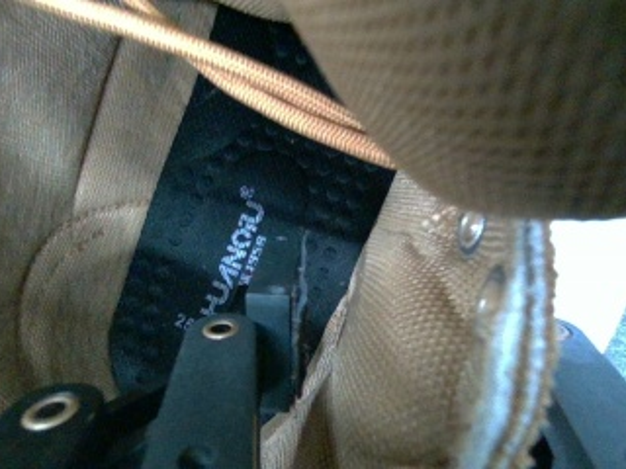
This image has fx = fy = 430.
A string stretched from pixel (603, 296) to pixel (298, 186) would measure 15.7 cm.
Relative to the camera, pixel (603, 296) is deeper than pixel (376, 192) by 4.3 cm.
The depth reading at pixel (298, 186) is 15.3 cm.
